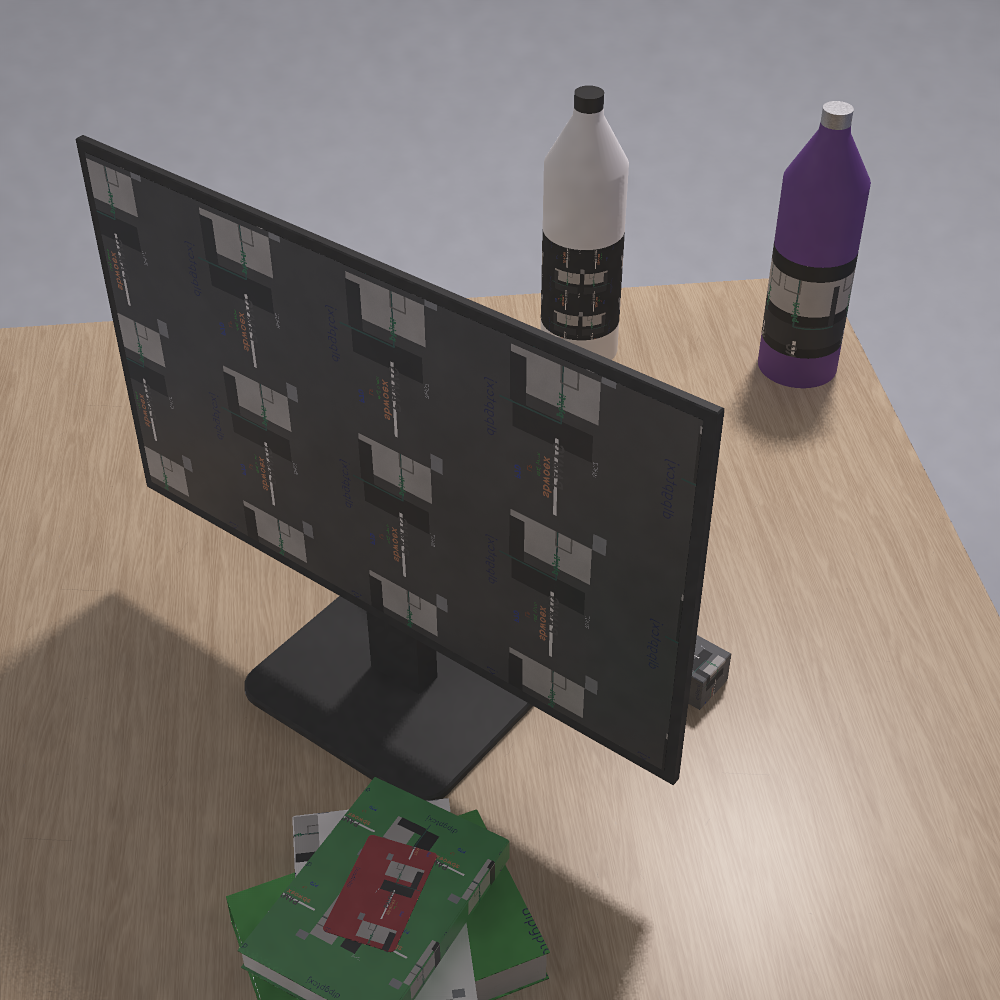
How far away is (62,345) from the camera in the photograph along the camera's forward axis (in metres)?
1.709

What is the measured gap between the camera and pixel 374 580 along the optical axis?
1.226 m

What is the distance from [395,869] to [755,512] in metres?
0.585

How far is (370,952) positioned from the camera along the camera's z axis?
1.032 metres

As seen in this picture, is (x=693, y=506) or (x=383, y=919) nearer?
(x=693, y=506)

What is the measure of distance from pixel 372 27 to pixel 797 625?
3.369 metres

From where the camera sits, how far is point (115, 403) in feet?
5.340

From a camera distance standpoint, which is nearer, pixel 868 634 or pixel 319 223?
pixel 868 634

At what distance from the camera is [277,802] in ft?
4.023

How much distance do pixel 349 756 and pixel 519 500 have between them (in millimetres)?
322

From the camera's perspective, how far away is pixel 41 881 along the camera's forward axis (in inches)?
46.04

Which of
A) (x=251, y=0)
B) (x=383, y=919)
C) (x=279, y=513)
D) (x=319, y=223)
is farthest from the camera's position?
(x=251, y=0)

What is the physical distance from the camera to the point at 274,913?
3.464 feet

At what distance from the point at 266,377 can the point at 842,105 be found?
0.674 m

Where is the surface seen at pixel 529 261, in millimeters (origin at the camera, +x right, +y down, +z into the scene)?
(67, -539, 3392)

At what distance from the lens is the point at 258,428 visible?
1.211 m

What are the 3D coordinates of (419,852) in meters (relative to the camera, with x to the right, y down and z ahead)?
(-0.059, 0.257, 1.093)
